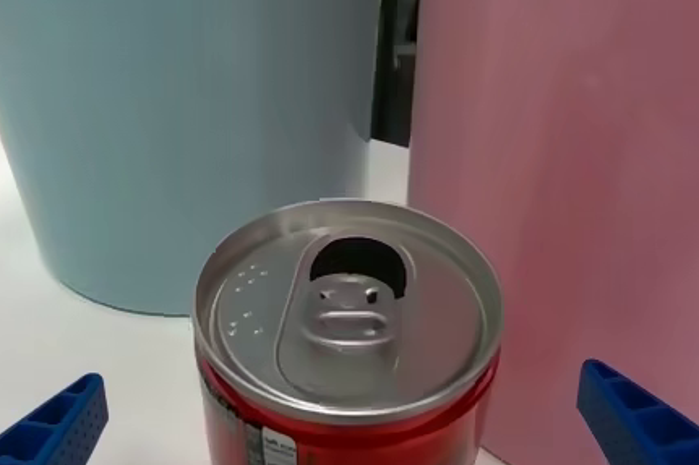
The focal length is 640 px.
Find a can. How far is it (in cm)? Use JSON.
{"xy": [346, 389], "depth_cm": 9.0}
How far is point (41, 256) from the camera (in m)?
0.265
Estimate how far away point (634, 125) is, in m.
0.122
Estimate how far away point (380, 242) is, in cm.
11.9
